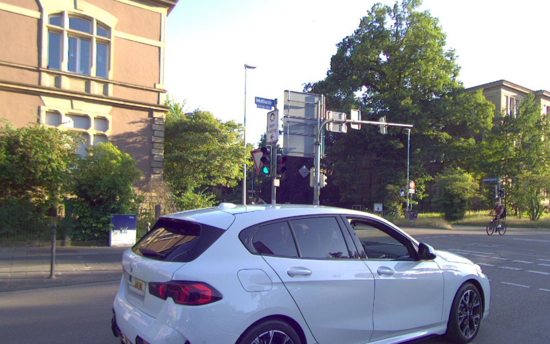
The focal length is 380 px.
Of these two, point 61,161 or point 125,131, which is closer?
point 61,161

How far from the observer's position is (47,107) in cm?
1589

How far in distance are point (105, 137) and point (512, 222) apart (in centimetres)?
3145

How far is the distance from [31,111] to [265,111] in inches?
325

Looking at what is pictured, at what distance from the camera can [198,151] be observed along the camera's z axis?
18157 mm

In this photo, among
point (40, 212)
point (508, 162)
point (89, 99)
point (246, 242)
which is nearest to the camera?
point (246, 242)

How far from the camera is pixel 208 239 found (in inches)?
106

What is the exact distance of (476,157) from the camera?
140 feet

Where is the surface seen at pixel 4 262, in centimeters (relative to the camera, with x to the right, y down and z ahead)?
(-616, 198, 846)

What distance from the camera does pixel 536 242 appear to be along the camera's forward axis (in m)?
15.5

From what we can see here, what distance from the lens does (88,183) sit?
12040 mm

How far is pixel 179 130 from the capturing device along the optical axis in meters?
18.5

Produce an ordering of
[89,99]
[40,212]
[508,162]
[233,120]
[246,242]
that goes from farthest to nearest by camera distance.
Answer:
[508,162], [233,120], [89,99], [40,212], [246,242]

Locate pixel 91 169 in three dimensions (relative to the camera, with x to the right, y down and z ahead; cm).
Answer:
(-599, -8, 1240)

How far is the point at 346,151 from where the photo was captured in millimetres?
52136

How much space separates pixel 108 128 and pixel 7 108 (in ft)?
12.4

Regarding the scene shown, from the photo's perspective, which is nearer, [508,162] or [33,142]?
[33,142]

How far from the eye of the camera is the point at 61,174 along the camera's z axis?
13519 mm

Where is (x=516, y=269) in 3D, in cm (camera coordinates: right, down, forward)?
(570, 221, 905)

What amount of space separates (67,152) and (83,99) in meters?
3.52

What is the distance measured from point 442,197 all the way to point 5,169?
1298 inches

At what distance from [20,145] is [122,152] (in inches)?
133

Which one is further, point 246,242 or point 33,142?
point 33,142
